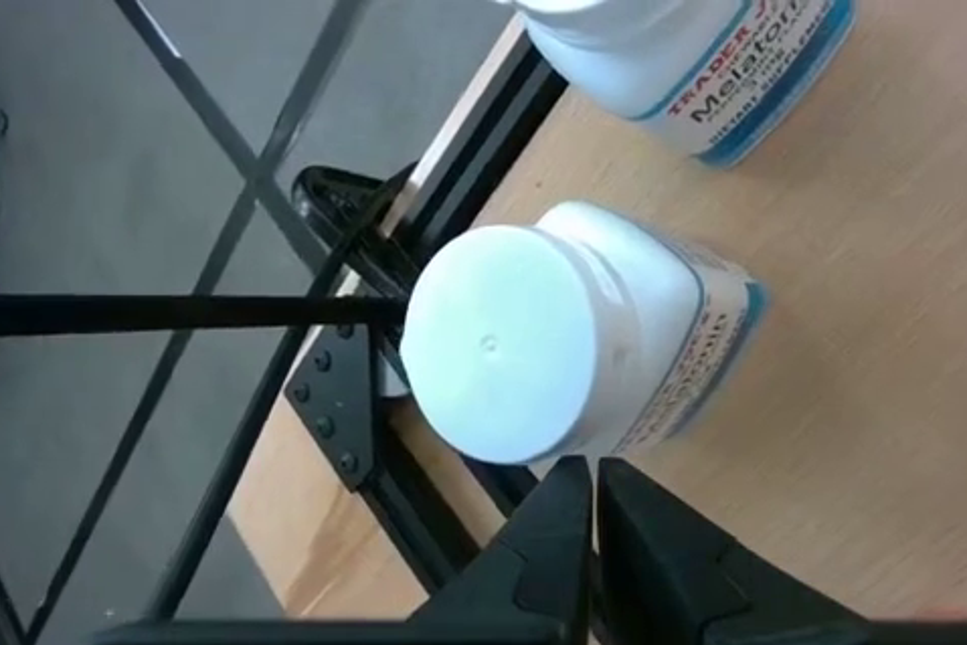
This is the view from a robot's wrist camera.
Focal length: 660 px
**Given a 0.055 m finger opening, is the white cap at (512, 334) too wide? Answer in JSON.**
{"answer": false}

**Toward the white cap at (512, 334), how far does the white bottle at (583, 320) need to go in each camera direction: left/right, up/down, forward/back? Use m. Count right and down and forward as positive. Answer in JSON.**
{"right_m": -0.011, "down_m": 0.002, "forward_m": 0.005}

